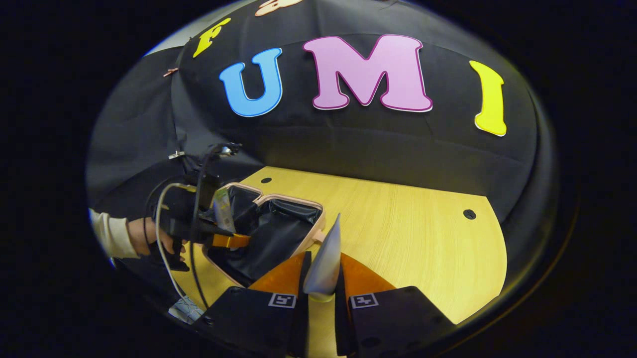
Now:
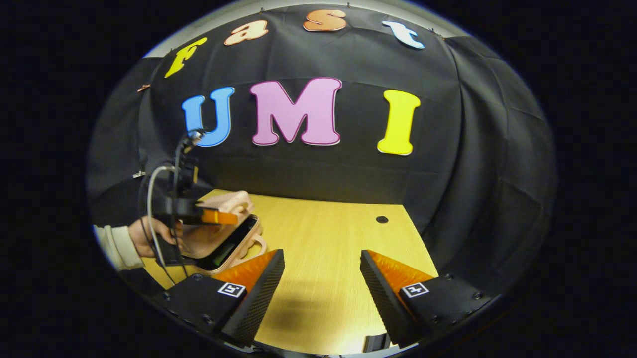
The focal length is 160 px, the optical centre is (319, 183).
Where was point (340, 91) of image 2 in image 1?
[421, 51]
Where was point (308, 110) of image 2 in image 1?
[387, 67]
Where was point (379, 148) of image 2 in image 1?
[476, 123]
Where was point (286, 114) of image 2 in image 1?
[357, 70]
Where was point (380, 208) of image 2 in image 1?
[467, 199]
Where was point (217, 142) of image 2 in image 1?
[266, 110]
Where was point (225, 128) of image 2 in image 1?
[276, 92]
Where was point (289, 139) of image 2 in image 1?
[365, 101]
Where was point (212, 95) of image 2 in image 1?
[254, 59]
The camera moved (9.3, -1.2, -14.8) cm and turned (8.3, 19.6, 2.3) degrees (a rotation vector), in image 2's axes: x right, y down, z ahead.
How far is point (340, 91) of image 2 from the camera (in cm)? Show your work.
Same point in image 1: (421, 51)
Lens distortion: too large to triangulate
Depth by eye ~ 49.0 cm
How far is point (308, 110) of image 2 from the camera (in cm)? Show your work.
Same point in image 1: (387, 67)
Lens distortion: too large to triangulate
Depth by eye ~ 53.0 cm
